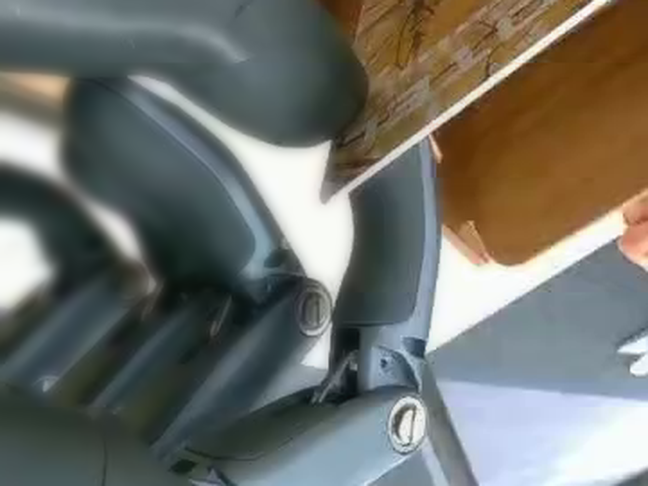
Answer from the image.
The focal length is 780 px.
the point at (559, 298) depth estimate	2785 mm
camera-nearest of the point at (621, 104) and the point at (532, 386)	the point at (621, 104)
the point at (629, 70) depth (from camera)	241 mm
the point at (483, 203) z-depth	258 mm
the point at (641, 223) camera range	506 mm
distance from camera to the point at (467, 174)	266 mm
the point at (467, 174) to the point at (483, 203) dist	14 mm
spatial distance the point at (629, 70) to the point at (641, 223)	292 mm
